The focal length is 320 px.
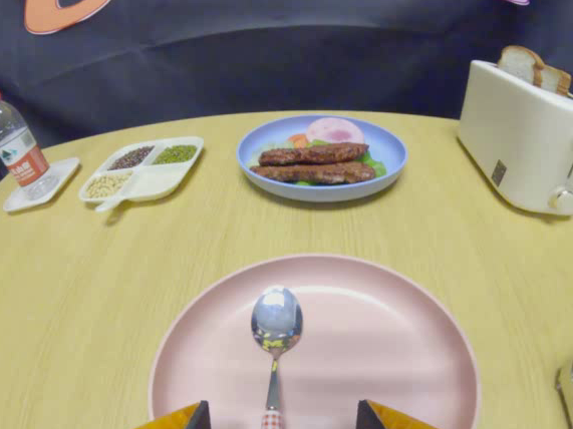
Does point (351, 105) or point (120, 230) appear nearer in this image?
point (120, 230)

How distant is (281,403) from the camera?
160mm

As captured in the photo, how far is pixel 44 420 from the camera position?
13.6 cm

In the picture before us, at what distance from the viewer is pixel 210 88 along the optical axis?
608mm

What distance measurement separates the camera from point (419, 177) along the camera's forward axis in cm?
37.7

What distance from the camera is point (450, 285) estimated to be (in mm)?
240

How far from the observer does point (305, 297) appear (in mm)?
229

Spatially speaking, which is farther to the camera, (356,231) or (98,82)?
(98,82)

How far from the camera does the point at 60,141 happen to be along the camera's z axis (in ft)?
2.092

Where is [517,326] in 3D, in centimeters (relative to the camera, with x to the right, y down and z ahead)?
(18.7, 9.3, 19.6)

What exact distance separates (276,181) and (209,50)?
1.464ft

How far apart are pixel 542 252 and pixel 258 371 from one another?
31.8cm

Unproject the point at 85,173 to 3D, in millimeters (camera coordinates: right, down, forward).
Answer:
(-314, -89, 438)

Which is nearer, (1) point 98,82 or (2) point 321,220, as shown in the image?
(2) point 321,220

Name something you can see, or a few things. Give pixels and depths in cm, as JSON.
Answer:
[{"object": "pink plate", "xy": [405, 344], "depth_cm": 19.0}]

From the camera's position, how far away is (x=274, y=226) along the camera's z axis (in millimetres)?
311

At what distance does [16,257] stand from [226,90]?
0.512m

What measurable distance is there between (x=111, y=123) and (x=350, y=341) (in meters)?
0.707
